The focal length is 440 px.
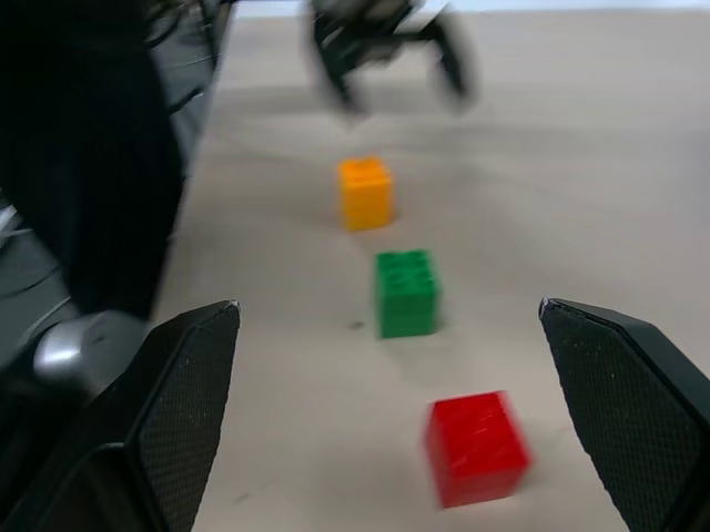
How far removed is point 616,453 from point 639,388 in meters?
0.013

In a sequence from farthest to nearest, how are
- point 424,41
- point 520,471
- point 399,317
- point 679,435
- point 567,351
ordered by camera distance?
1. point 424,41
2. point 399,317
3. point 520,471
4. point 567,351
5. point 679,435

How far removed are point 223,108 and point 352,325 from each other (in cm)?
32.7

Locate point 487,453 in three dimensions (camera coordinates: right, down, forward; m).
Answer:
(0.051, 0.069, 0.159)

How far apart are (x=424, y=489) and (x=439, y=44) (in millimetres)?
280

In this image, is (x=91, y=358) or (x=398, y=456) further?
(x=91, y=358)

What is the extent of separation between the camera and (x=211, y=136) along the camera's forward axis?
0.413 m

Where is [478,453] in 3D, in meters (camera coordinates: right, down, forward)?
(0.047, 0.069, 0.159)

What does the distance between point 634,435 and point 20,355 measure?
0.454 meters

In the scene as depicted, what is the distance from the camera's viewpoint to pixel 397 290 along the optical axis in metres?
0.217

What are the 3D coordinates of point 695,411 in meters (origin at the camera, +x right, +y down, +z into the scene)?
(0.048, 0.020, 0.059)

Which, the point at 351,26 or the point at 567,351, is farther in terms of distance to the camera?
the point at 351,26

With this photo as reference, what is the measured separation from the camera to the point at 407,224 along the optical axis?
299 mm

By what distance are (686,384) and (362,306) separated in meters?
0.188

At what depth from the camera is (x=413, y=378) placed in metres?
0.214

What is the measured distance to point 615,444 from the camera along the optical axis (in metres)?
0.074

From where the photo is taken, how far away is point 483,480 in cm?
15.8

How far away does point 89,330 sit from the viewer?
33.5cm

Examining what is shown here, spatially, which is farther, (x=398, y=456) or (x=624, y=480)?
(x=398, y=456)

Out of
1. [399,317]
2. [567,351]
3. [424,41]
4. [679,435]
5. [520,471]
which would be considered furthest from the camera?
[424,41]

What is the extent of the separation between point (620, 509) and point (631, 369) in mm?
24

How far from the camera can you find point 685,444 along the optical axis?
0.060 m

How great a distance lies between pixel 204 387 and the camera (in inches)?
3.05
